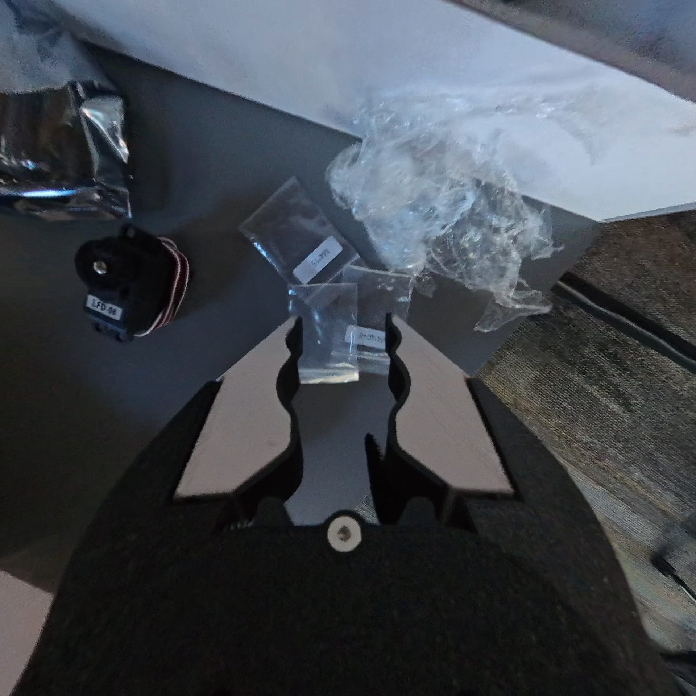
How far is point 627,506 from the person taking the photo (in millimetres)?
1092

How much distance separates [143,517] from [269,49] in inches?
5.62

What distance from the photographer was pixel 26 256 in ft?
0.54

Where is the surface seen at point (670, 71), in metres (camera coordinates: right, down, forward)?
(0.079, -0.068, 0.072)

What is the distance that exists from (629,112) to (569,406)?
1.17m

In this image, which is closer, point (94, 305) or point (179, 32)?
point (179, 32)

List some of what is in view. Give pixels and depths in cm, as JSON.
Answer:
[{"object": "silver foil bag", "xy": [64, 162], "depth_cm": 13.2}]

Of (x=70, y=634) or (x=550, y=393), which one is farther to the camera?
(x=550, y=393)

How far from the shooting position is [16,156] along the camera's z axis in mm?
130

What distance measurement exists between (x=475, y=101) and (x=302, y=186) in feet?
0.29

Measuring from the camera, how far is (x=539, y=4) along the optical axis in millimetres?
104

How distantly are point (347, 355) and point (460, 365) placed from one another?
2.74 inches

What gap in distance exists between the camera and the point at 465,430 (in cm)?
7.5

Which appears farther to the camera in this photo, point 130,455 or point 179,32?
point 130,455

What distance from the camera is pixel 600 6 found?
0.406ft

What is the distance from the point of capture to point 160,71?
141mm

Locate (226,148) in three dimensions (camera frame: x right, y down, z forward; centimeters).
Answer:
(-6.2, -10.2, 14.9)

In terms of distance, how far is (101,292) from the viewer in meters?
0.13
